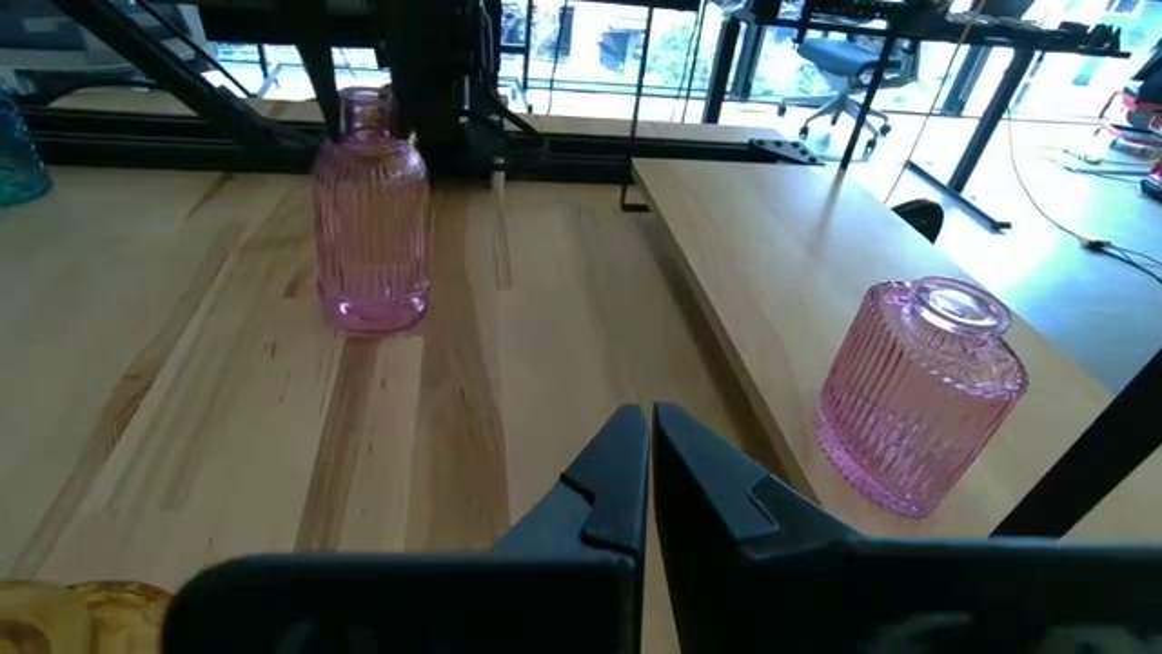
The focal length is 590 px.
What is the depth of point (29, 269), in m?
0.357
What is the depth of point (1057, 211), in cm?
289.8
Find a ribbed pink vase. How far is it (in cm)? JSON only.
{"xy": [926, 384], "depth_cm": 20.1}
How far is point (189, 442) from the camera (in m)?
0.272
